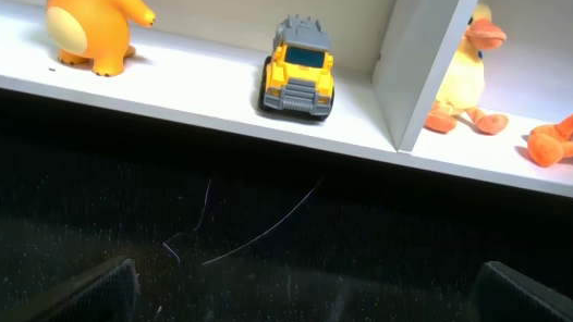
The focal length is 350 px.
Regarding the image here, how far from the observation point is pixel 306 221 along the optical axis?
34.7 cm

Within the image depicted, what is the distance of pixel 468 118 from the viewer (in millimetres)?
383

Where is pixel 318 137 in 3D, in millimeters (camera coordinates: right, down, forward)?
(27, -19, 298)

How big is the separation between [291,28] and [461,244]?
10.61 inches

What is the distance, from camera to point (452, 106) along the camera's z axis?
0.348m

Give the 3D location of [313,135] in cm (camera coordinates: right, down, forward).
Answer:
(2.2, -2.1, 29.8)

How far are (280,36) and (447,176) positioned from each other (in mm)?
224

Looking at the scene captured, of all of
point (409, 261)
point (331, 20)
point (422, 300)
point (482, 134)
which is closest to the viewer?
point (422, 300)

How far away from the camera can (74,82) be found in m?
0.303

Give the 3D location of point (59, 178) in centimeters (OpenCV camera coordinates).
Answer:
(-21.8, 1.7, 33.5)

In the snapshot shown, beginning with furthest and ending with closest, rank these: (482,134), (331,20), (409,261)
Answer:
(331,20), (482,134), (409,261)

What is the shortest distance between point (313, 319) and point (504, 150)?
9.54 inches

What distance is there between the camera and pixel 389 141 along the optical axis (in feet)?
1.028

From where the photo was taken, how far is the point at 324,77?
295 millimetres

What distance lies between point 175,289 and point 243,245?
0.228 feet

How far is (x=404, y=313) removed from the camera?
27.3 cm

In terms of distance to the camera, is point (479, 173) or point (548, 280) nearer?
point (479, 173)

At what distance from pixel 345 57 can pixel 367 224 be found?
0.215 meters

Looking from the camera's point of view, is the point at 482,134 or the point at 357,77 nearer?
the point at 482,134

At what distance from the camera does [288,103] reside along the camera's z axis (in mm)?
291

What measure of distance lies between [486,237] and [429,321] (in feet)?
0.501

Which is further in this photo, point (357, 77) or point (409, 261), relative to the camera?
point (357, 77)

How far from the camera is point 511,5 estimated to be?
368mm
